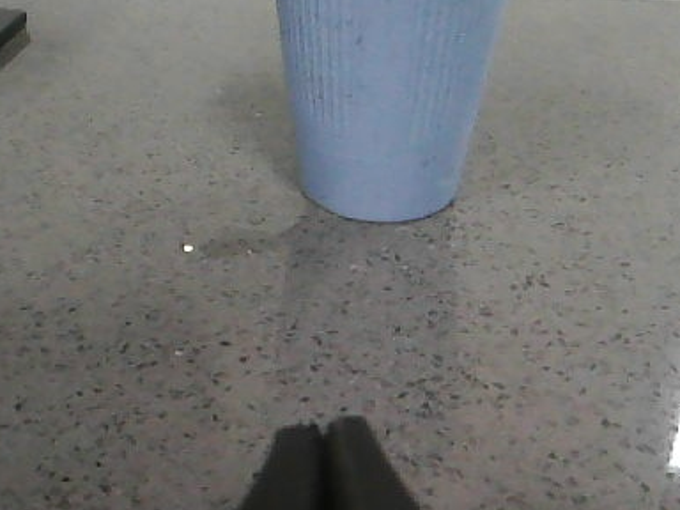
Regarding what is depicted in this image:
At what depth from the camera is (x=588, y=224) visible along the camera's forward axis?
29.6 cm

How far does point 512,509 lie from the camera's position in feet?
0.611

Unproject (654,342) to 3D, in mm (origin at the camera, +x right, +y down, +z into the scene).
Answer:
(86, 24, 239)

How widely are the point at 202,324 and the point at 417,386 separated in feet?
0.202

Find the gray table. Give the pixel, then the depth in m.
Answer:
[23,289], 0.249 m

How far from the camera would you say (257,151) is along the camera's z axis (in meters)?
0.337

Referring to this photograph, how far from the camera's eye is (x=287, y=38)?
26.8 cm

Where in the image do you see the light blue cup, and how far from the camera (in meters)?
[390,30], 0.243 meters

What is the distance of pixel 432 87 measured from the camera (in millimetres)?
258

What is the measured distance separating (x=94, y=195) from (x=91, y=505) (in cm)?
14.3

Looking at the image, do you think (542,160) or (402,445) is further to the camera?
(542,160)

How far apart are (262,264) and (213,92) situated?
0.150 m

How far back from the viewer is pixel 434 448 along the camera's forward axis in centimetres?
20.1

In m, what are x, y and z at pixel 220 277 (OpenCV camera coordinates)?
(-0.036, 0.007, 0.257)

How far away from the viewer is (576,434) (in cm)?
20.7

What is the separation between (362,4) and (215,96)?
0.525ft

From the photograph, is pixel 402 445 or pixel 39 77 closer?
pixel 402 445

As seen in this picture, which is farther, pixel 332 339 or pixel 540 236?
pixel 540 236

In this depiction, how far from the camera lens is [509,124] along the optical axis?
36.8cm
